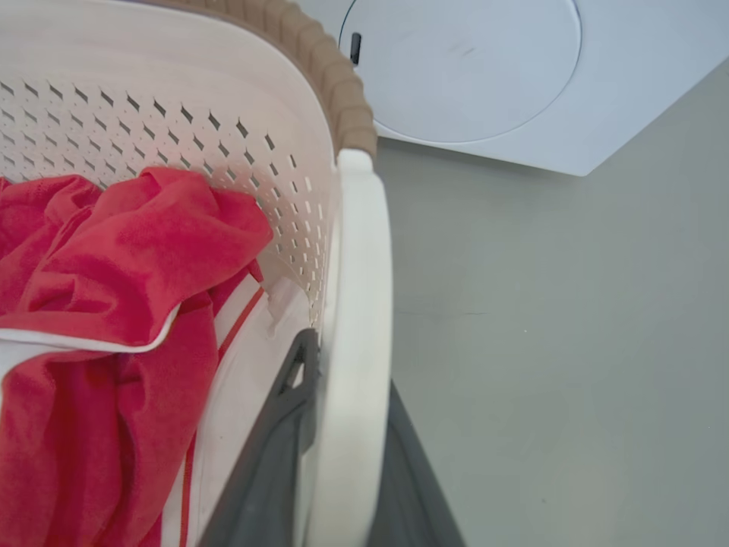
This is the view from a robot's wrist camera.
Estimate depth: the washing machine at (484, 75).
A: 5.3 cm
B: 25.4 cm
C: 9.0 cm
D: 15.1 cm
Answer:
D
Estimate depth: pixel (560, 207).
A: 8.7 cm
B: 5.2 cm
C: 14.5 cm
D: 24.4 cm
Answer:
D
Estimate depth: pixel (249, 181).
A: 11.1 cm
B: 22.4 cm
C: 15.8 cm
D: 7.9 cm
Answer:
C
